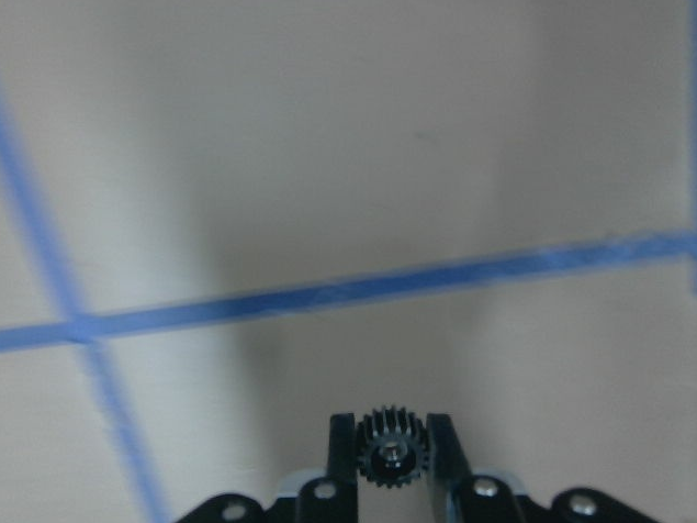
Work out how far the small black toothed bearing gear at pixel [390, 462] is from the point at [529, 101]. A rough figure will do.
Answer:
136 mm
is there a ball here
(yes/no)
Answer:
no
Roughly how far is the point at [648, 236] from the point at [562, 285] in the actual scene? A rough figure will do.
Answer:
37 mm
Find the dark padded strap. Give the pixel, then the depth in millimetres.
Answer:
not in the image
